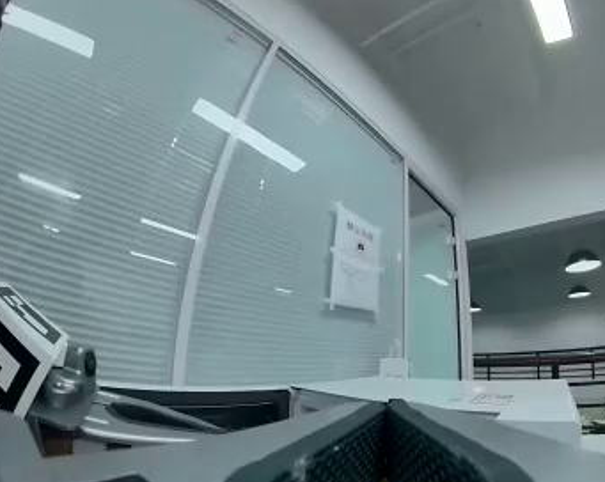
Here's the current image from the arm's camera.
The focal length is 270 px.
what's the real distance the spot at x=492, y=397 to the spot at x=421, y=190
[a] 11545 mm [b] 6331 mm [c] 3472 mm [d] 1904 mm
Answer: [d] 1904 mm
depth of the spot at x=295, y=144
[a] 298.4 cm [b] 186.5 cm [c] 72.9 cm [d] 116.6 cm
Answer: [d] 116.6 cm
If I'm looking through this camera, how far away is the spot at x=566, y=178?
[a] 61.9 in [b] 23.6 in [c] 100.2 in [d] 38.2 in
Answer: [a] 61.9 in
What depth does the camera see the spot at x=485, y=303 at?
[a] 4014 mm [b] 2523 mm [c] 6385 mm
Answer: [a] 4014 mm
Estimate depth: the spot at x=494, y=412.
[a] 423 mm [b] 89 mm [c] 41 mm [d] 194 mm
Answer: [d] 194 mm
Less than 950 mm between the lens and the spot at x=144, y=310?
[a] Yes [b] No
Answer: [a] Yes
